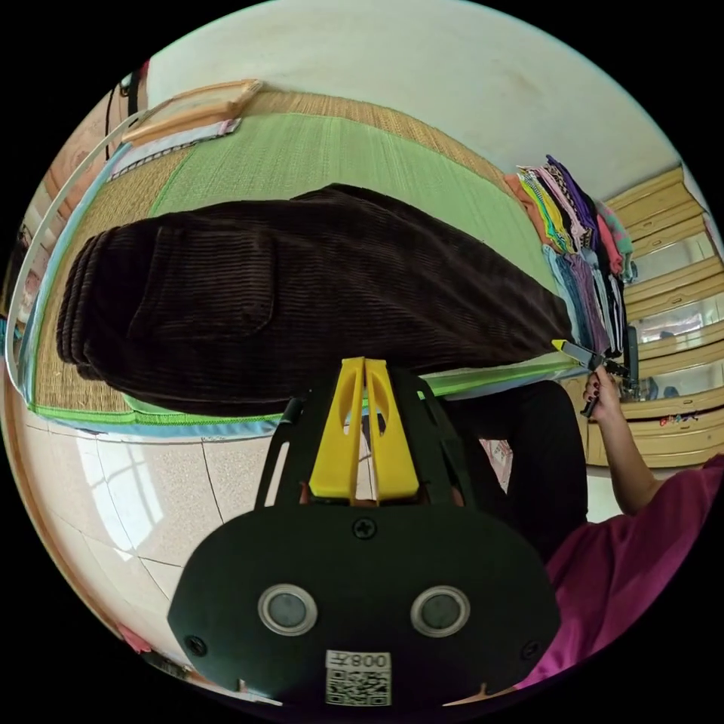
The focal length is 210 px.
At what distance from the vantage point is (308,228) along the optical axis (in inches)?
15.70

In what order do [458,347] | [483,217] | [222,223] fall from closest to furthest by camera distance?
[222,223], [458,347], [483,217]

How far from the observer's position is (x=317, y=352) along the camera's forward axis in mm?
387

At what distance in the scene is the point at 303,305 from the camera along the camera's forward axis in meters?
0.386

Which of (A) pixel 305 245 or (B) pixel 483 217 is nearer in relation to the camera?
(A) pixel 305 245

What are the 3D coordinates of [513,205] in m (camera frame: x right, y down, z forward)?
(1.082, -1.183, 1.021)

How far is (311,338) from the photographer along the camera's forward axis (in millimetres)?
386

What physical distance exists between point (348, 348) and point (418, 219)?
476mm

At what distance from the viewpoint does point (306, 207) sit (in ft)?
1.262

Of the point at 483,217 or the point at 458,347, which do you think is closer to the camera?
the point at 458,347

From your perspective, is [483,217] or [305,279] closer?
[305,279]

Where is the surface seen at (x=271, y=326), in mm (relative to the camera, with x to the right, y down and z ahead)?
(-169, -77, 361)

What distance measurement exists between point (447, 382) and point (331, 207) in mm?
523

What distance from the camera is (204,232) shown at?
29.9cm

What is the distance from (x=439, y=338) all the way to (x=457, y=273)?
23.5 cm

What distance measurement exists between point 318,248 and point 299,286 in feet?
0.343

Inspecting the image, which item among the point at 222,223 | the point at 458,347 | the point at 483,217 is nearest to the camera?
the point at 222,223

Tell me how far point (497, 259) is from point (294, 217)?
2.328 feet

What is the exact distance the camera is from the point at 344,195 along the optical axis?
0.432m

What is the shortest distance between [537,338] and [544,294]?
30.9cm

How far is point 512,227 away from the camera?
35.96 inches

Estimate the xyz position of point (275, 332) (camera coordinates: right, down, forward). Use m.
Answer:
(-0.162, -0.066, 0.363)

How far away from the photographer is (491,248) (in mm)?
637
